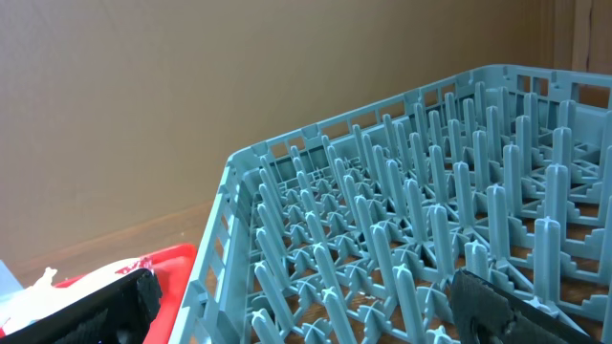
What's the z-distance of the surface at (371, 18) from the camera?
1) 116.7 centimetres
2) 53.2 centimetres
3) 24.3 centimetres
4) 255.8 centimetres
2
What is the distance between the camera and the surface at (466, 65)?
1) 126.1 centimetres
2) 57.9 centimetres
2
The surface at (224, 102) and the surface at (404, 300): which of them is farther from the lens?
1) the surface at (404, 300)
2) the surface at (224, 102)
2
So is the surface at (423, 101) further from the camera than 100 centimetres, would you say?
1) No
2) Yes
1
What's the as-the-crow-flies distance from the surface at (605, 145) to the surface at (371, 18)?
1) 112.3 centimetres
2) 64.7 centimetres
3) 37.3 centimetres
4) 21.5 centimetres
3
